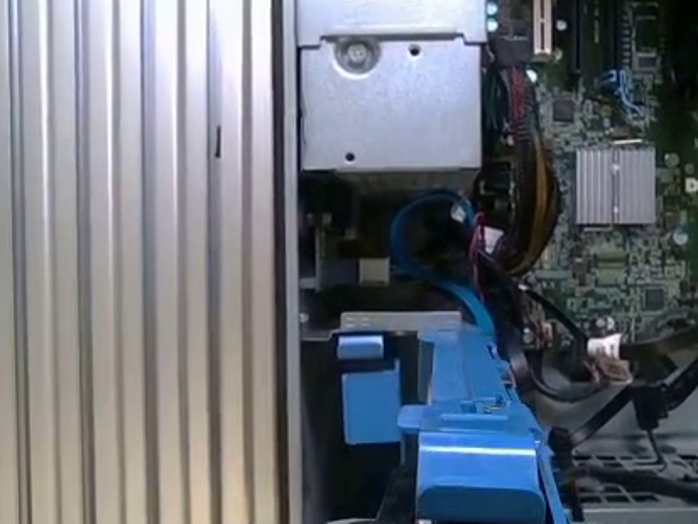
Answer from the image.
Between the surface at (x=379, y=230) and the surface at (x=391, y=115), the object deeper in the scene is the surface at (x=379, y=230).
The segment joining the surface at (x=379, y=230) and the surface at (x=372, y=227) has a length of 0.4 cm.
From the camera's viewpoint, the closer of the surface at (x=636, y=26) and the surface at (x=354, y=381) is the surface at (x=354, y=381).
